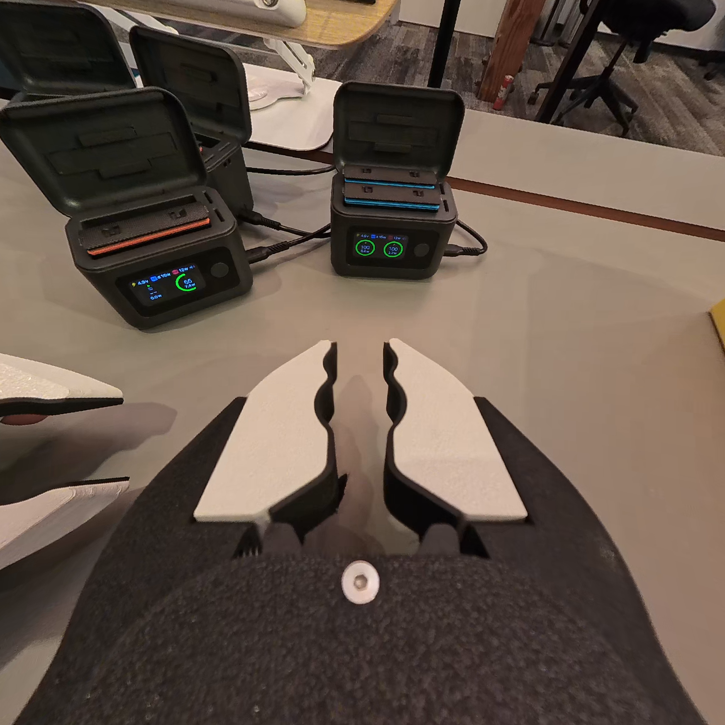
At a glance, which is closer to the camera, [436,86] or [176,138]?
[176,138]

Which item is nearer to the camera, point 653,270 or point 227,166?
point 227,166

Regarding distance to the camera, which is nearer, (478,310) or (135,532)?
(135,532)

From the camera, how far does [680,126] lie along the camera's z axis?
215.2cm

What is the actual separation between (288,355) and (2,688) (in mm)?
163

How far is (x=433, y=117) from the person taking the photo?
0.188 m

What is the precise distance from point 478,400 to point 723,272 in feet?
1.065

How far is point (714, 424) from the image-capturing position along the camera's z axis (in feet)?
0.609

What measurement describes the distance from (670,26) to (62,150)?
8.630ft

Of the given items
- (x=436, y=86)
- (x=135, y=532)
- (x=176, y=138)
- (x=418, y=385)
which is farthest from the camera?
(x=436, y=86)

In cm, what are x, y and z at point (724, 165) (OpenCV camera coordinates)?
(41.2, -22.3, 36.0)

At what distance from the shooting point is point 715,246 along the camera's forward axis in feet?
0.913

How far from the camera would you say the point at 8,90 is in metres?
0.309

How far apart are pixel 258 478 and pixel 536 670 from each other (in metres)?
0.056

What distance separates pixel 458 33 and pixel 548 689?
13.532ft

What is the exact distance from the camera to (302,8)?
0.642ft

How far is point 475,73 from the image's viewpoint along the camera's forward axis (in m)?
2.306

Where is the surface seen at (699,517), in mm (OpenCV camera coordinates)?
(169, 78, 157)

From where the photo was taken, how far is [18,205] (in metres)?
0.229

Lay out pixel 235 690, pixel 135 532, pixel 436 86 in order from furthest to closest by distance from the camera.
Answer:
pixel 436 86, pixel 135 532, pixel 235 690

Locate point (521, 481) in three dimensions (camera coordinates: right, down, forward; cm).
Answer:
(3.5, 2.7, 7.0)

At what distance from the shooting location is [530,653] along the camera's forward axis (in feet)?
0.138

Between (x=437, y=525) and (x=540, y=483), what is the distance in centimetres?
2.7
